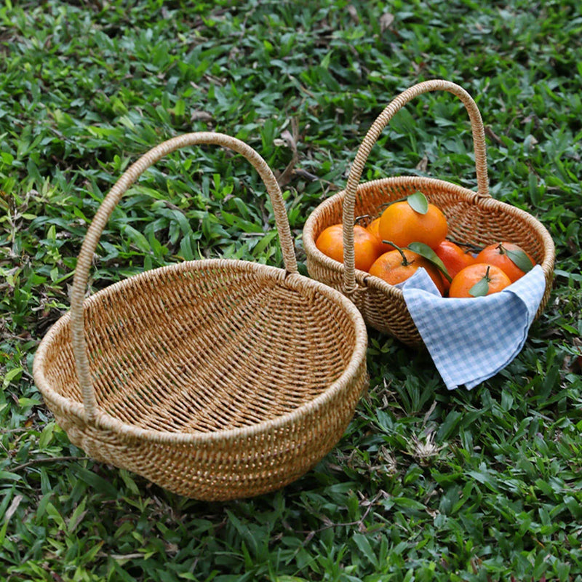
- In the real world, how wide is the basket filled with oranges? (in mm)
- 272 millimeters
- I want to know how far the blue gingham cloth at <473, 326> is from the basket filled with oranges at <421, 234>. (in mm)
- 124 millimeters
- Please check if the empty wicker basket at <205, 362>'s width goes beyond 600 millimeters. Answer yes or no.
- No
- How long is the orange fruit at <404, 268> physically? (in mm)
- 68 millimeters
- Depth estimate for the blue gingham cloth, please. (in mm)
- 1140 millimeters
